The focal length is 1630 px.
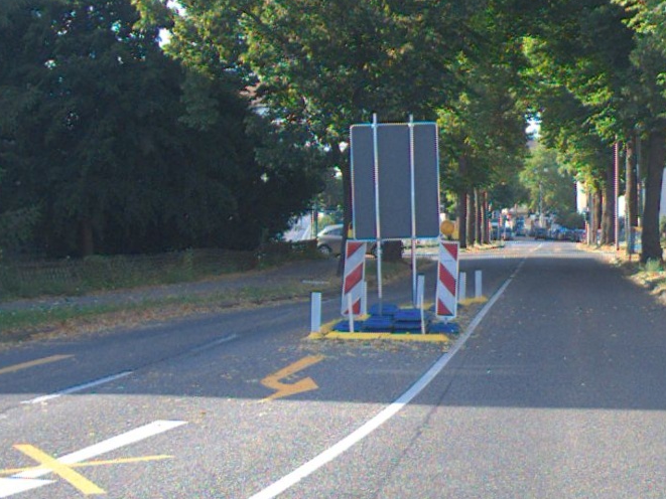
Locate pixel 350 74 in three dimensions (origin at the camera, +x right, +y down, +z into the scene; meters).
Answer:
(0.44, -4.10, 40.41)

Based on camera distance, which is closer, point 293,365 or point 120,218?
point 293,365

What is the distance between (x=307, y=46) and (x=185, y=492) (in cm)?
3098

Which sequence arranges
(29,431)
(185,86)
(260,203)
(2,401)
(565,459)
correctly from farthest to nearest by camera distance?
1. (260,203)
2. (185,86)
3. (2,401)
4. (29,431)
5. (565,459)

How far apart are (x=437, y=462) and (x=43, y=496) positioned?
265cm

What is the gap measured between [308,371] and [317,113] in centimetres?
2361

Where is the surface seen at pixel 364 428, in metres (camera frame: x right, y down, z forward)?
(0.25, 1.31, 12.67)

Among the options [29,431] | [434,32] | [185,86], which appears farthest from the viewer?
[185,86]

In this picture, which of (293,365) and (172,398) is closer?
(172,398)

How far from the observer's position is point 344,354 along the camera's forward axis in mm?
19433

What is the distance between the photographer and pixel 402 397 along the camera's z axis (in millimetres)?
14776

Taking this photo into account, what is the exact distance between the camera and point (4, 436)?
477 inches

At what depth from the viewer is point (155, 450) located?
11380 millimetres

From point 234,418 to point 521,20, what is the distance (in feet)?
145

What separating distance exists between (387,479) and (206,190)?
4266 cm

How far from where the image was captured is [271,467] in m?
10.8

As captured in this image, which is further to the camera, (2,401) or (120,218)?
(120,218)

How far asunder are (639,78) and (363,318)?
22.0 metres

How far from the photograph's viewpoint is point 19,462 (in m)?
10.8

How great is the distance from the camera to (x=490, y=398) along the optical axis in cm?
1487

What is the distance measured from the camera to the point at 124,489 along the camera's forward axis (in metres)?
9.79

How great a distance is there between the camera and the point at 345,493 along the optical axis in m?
9.65

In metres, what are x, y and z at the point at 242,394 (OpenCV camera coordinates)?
(-0.81, 1.26, 15.01)
